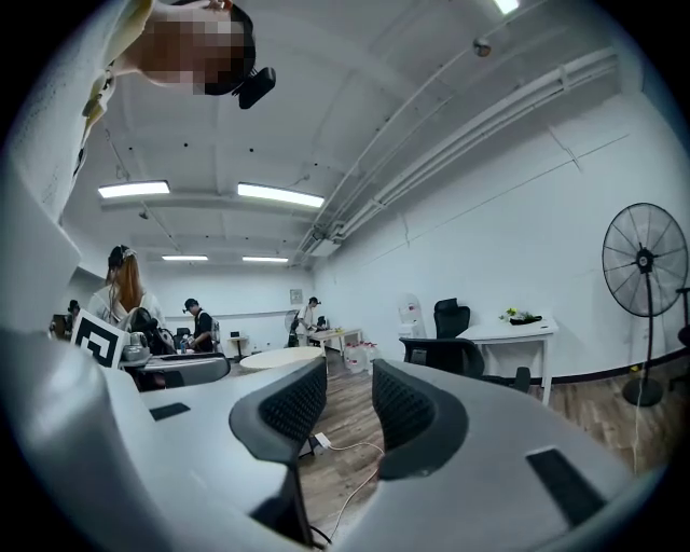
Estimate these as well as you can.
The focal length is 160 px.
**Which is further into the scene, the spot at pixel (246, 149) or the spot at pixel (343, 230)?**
The spot at pixel (343, 230).

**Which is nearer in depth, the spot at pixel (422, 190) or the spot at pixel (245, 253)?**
The spot at pixel (422, 190).

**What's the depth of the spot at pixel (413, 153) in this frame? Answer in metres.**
2.42 m.

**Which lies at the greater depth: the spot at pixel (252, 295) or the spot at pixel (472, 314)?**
The spot at pixel (252, 295).

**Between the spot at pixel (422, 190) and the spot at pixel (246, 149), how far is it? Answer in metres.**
3.09 m.

